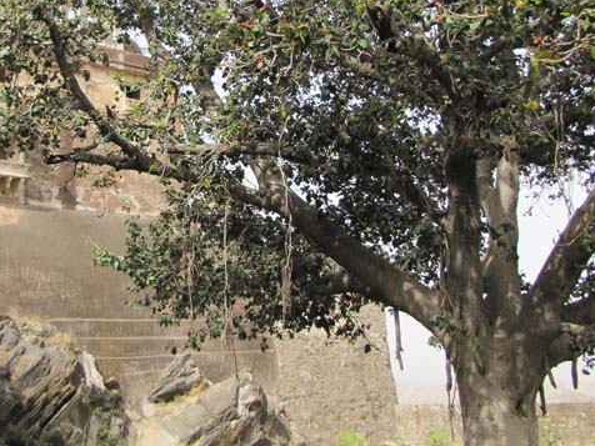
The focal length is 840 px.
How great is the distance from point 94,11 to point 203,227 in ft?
9.65

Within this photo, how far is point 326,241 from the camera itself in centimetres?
879

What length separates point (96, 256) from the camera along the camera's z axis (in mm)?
10633

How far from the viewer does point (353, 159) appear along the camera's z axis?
847cm

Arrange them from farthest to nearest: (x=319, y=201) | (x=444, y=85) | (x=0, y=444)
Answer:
(x=0, y=444), (x=319, y=201), (x=444, y=85)

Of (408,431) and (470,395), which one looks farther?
(408,431)

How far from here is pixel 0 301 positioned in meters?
18.7

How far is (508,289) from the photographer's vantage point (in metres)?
8.74

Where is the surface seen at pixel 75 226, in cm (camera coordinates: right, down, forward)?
(-574, 10, 2136)

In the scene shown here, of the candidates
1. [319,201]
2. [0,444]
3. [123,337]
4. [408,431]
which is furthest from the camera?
[408,431]

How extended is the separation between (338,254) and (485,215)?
5.96 feet

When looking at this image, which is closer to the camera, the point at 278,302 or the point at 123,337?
the point at 278,302

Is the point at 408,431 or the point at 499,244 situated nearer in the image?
the point at 499,244

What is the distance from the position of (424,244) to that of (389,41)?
8.34 feet

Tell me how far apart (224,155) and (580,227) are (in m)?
3.50

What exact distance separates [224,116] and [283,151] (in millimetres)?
676

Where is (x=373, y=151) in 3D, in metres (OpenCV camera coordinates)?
(0.78, -0.74, 8.75)

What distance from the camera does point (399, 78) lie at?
7577 millimetres

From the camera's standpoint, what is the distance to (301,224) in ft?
28.9

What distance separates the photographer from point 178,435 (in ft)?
62.6

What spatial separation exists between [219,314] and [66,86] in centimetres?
354

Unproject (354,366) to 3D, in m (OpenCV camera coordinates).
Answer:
(1.66, 4.25, 25.26)

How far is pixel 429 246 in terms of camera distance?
8.94 meters
